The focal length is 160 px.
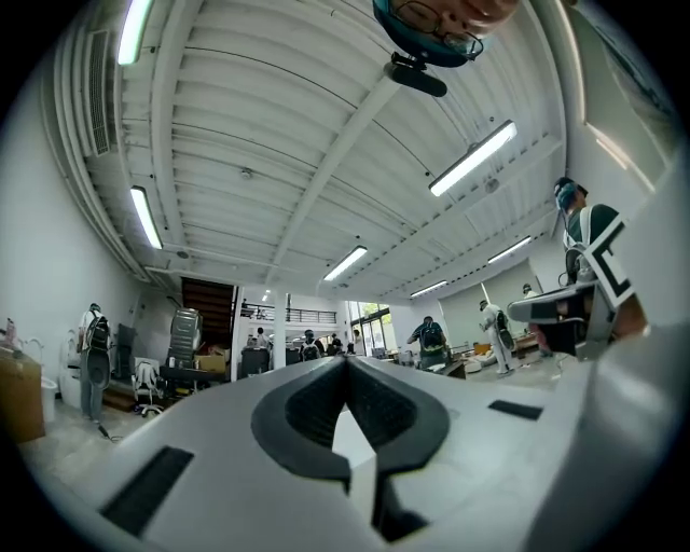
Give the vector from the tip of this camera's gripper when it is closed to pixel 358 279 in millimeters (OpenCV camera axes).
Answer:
(360, 39, 3802)

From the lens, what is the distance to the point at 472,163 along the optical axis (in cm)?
121.9

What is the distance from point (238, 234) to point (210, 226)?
0.462 m

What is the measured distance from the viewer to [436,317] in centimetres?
517.1

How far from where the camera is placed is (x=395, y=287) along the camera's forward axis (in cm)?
504.4

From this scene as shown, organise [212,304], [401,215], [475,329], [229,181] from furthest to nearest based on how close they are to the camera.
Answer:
[475,329] > [212,304] > [401,215] > [229,181]

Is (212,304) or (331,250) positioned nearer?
(331,250)

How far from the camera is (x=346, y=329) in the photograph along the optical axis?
5681 millimetres

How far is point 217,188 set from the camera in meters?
1.549

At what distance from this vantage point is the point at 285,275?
3736mm

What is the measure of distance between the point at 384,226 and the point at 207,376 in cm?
382.0

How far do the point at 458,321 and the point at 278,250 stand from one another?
227.84 inches

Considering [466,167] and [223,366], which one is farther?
[223,366]

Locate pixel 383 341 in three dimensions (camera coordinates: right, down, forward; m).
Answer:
(1.438, 2.351, 5.545)

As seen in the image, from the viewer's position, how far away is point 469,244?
3.247 m

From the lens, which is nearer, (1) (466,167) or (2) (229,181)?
(1) (466,167)

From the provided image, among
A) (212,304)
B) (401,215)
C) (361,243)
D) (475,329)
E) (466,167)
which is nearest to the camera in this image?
(466,167)

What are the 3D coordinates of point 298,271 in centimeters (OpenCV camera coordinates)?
(-92.2, -9.9, 326.6)

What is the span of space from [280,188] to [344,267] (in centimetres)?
170.6

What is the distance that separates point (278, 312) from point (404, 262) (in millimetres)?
3154

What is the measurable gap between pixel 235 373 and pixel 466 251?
5966 mm

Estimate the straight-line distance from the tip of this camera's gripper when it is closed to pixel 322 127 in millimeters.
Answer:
1824

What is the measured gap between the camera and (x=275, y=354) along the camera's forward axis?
10.090 feet

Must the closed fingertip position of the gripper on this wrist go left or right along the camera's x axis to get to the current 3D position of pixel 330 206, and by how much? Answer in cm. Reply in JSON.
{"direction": "left", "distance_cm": 18.0}

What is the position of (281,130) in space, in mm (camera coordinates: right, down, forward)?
(-573, -1360, 1176)

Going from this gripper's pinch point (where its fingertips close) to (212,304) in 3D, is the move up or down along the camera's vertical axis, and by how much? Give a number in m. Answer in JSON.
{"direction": "down", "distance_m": 0.687}

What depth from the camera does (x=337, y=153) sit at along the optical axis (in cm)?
132.1
